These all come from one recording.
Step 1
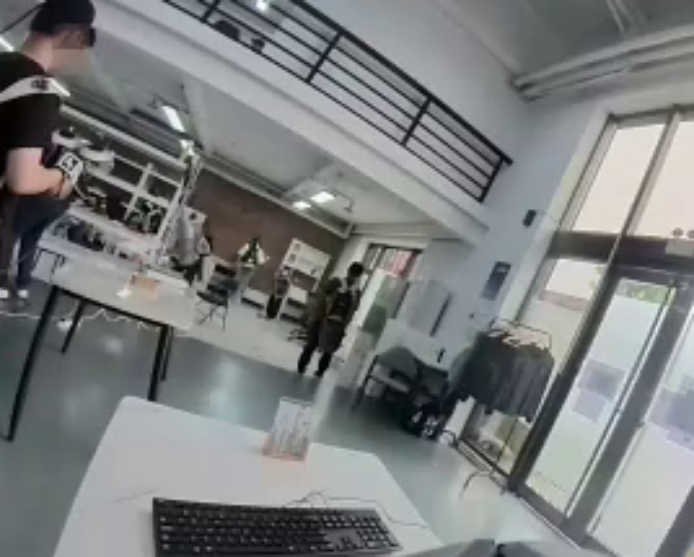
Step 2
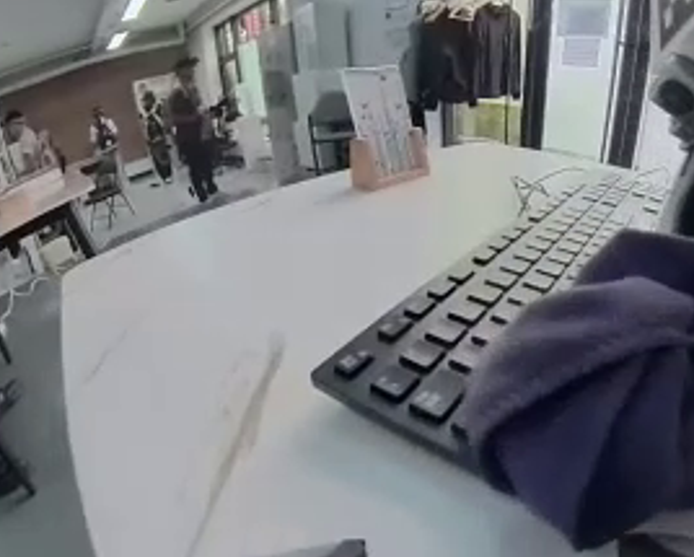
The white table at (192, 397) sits 0.21 metres from the camera.
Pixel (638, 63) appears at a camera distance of 2.07 metres.
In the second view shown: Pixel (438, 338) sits 0.16 metres from the camera.
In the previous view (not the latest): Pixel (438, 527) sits 2.14 metres from the camera.
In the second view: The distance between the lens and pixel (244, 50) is 5.05 metres.
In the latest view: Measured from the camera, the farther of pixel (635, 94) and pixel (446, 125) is pixel (446, 125).
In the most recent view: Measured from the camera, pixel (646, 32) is 1.95 metres away.
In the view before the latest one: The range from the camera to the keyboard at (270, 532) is 0.60 metres.
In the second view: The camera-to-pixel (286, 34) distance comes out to 4.12 metres.
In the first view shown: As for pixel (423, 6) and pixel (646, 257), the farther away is pixel (423, 6).
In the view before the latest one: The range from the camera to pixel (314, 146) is 4.24 metres.
